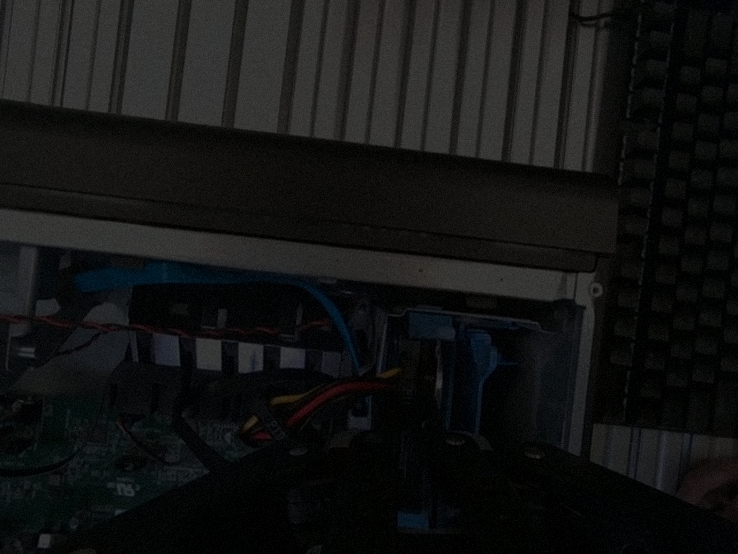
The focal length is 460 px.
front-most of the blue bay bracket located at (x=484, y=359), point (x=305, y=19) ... The blue bay bracket located at (x=484, y=359)
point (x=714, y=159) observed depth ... 304 millimeters
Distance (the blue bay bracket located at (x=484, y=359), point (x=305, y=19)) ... 286 millimeters
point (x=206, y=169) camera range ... 149 millimeters
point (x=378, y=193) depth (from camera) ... 151 millimeters
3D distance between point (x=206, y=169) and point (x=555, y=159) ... 280 millimeters
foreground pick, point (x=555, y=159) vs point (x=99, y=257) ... Point (x=99, y=257)
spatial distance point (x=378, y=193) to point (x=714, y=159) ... 282 millimeters
